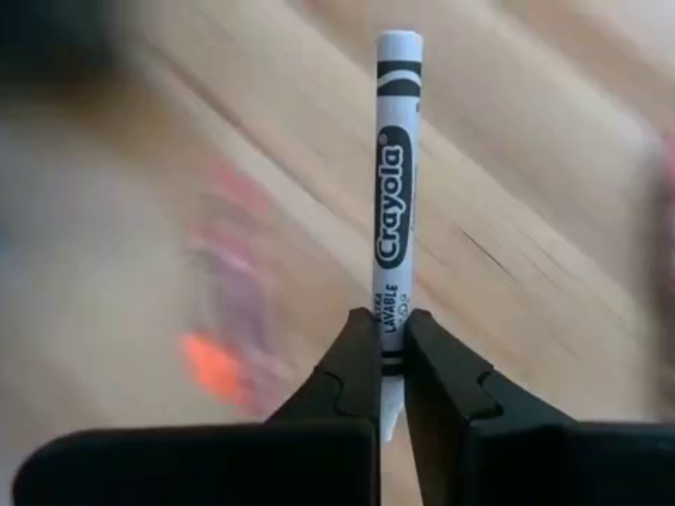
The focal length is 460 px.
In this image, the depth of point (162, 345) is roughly 7 inches.
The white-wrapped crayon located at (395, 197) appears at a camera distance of 3 inches.
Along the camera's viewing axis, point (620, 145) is 6 inches out.
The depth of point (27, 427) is 8 inches.
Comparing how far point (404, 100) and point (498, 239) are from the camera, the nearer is point (404, 100).
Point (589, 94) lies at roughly 6 inches from the camera.
